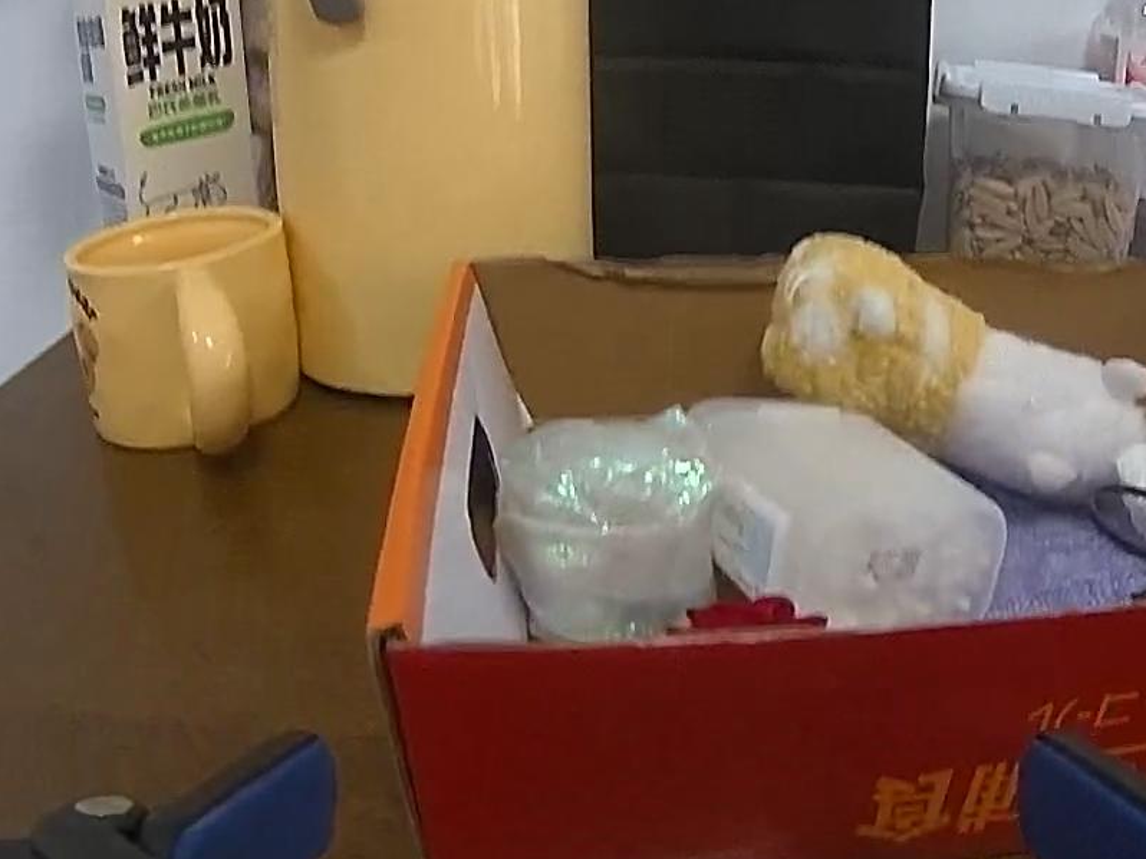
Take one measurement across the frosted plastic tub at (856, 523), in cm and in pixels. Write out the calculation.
Real size ≈ 7.7 cm
Opposite edges: (715, 484), (999, 569)
Apparent size = √((999 - 715)² + (569 - 484)²) = 296 px
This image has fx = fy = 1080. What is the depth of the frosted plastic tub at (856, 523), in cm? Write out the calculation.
Depth = focal length · real size / apparent size = 1080 · 7.7 / 296 = 28.1 cm
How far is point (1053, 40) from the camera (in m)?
0.604
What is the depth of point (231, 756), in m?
0.245
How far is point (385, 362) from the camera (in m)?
0.428
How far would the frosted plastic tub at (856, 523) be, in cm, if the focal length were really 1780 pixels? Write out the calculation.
Depth = focal length · real size / apparent size = 1780 · 7.7 / 296 = 46.3 cm
